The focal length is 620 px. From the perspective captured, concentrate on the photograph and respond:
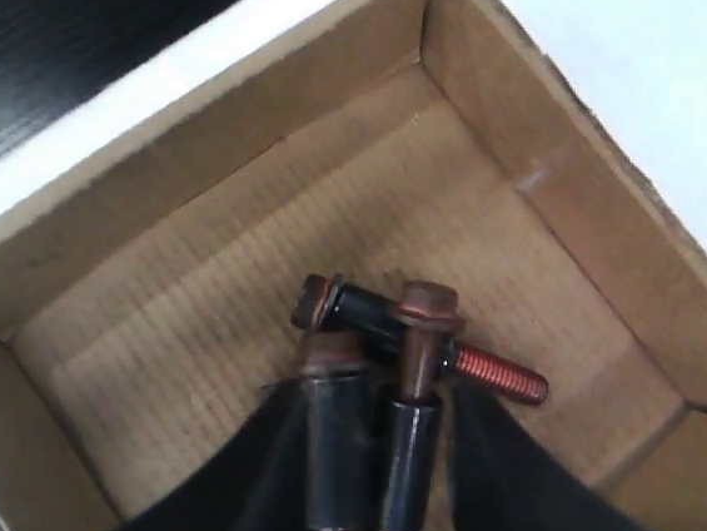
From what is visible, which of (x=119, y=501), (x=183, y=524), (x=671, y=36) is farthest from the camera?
(x=671, y=36)

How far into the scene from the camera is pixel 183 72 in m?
0.19

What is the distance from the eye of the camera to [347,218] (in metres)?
0.19

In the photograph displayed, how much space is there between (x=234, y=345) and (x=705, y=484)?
12.8 cm

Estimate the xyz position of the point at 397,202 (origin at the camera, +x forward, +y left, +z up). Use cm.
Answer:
(18.9, -1.3, 1.9)

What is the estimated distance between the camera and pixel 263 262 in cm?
18.5

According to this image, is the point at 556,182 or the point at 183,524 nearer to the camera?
the point at 183,524

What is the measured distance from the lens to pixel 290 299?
0.18 metres

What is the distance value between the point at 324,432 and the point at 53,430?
7.3 centimetres

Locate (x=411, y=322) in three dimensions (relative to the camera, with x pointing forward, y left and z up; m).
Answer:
(0.161, -0.015, -0.015)

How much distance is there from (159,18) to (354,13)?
7.3cm

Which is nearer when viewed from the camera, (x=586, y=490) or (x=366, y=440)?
(x=586, y=490)

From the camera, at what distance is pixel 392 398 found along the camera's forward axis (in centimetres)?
16.1

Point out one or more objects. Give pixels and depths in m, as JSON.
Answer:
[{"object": "box", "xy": [218, 163], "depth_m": 0.177}]

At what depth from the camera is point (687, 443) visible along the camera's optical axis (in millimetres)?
171

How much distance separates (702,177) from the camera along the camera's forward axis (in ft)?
0.64

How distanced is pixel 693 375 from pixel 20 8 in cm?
22.7

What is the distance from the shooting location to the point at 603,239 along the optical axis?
0.559 ft
